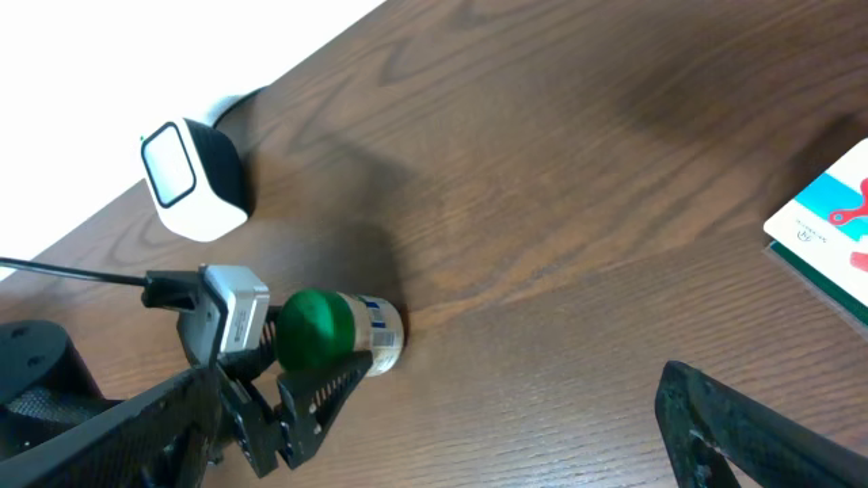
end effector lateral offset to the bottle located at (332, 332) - left 2.6 inches
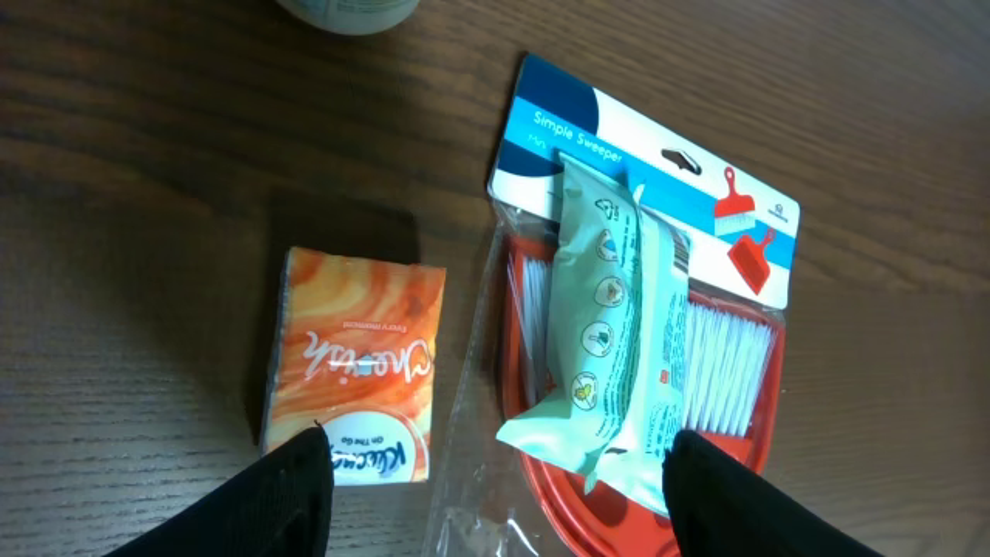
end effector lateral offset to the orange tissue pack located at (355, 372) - left 1.8 inches
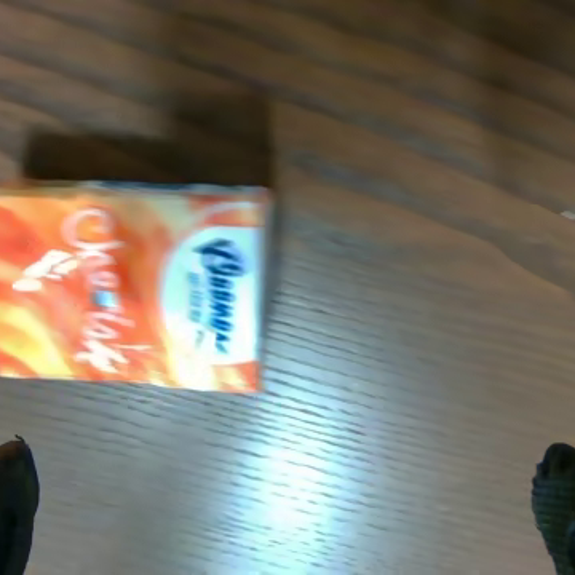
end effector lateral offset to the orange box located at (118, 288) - left 1.6 inches
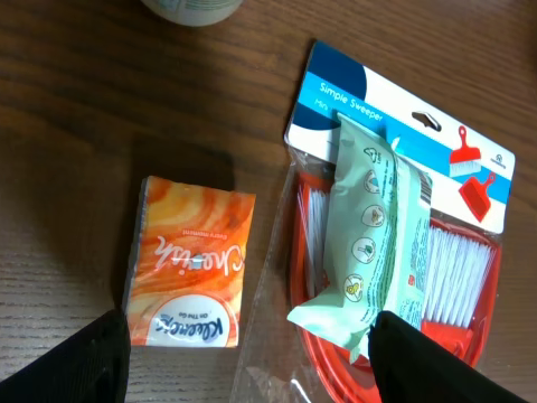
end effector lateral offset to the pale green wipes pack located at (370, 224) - right 2.4 inches
